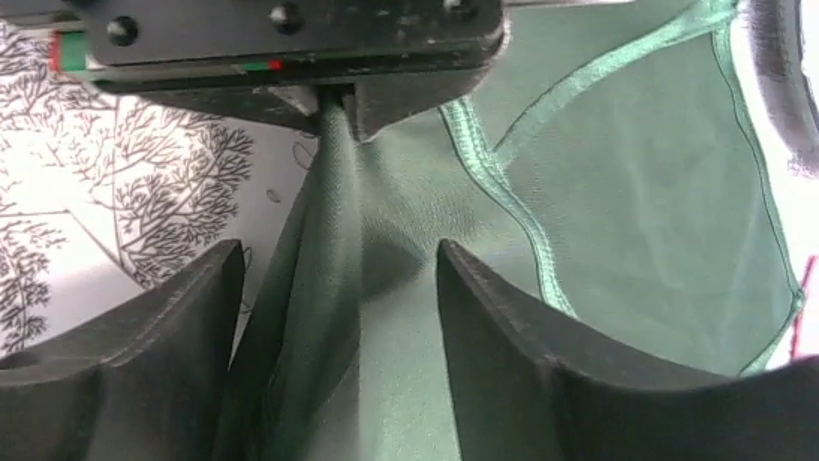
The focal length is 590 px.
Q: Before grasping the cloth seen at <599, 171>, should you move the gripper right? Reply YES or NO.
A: YES
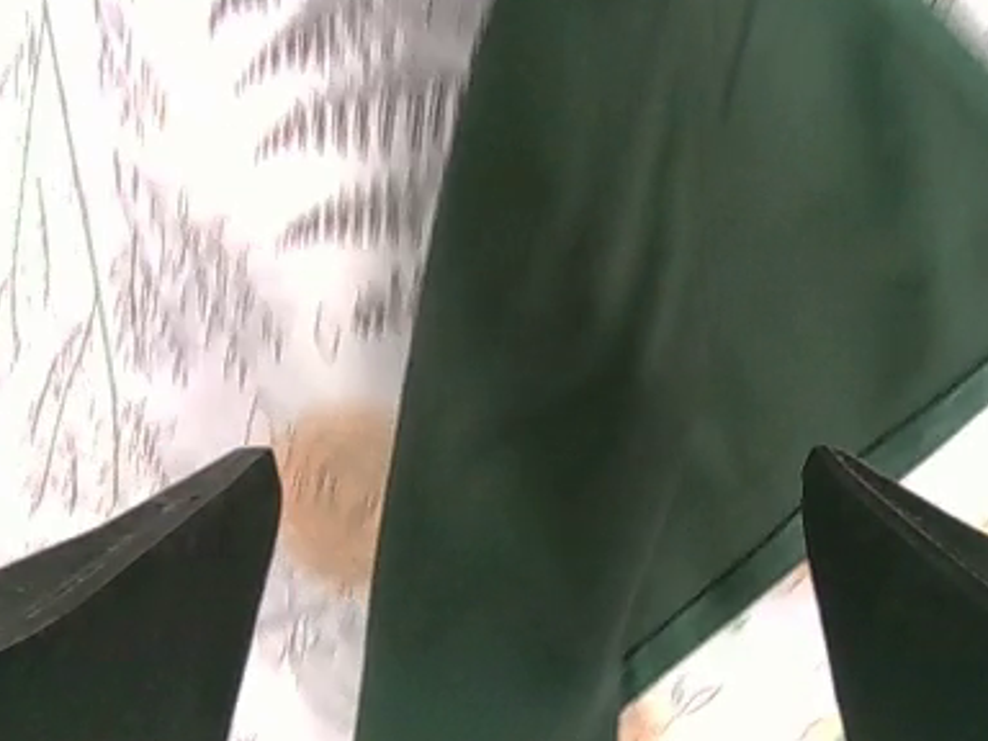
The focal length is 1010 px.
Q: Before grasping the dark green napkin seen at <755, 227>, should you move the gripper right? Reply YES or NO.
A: YES
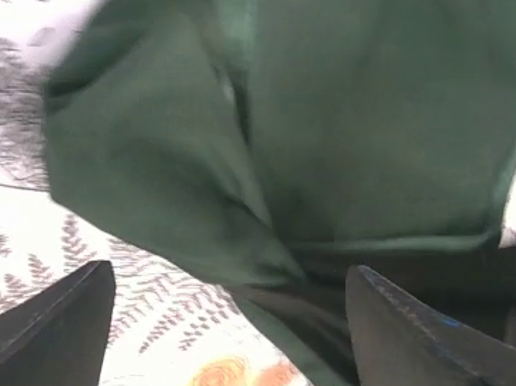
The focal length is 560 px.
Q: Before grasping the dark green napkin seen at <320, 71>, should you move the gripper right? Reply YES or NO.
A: YES
